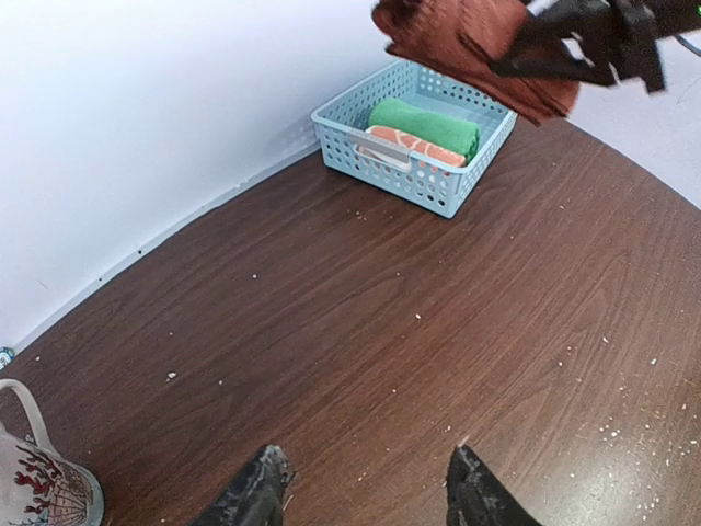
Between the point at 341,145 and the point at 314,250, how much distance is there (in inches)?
5.41

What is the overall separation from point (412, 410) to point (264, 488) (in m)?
0.25

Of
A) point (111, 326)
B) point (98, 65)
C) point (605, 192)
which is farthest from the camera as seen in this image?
point (605, 192)

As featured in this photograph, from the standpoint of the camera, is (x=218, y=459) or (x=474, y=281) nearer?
(x=218, y=459)

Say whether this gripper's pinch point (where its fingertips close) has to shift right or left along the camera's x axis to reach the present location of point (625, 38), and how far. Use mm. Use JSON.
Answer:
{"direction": "right", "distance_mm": 132}

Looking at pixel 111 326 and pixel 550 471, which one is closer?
pixel 550 471

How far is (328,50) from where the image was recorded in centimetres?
45.6

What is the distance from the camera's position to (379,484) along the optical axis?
0.27 meters

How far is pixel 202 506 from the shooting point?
25.1 cm

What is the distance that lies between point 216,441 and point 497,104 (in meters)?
0.61

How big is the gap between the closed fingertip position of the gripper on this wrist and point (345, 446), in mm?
212

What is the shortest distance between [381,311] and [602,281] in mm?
265

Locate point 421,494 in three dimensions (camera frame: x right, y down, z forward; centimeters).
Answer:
(4.9, 17.7, 25.8)

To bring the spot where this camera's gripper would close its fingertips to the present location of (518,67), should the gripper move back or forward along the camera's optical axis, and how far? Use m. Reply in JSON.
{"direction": "forward", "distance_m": 0.077}

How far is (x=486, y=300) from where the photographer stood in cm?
36.2

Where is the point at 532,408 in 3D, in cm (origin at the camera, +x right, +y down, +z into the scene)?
(15.6, 12.1, 29.4)

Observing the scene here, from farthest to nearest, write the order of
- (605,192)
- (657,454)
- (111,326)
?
(605,192)
(111,326)
(657,454)

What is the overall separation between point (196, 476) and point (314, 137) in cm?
47.7

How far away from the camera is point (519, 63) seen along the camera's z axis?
0.17 meters

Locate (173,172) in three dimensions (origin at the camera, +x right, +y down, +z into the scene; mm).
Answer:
(-236, -129, 416)

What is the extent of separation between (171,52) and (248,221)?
0.23 meters

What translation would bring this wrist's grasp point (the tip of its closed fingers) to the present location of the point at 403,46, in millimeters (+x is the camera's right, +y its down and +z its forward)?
(21, -168, 68)

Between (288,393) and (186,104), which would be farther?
(186,104)

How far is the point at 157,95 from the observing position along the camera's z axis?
0.34 m

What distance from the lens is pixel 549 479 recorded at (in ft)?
0.83

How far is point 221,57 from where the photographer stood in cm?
36.4

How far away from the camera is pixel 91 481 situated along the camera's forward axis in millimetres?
244
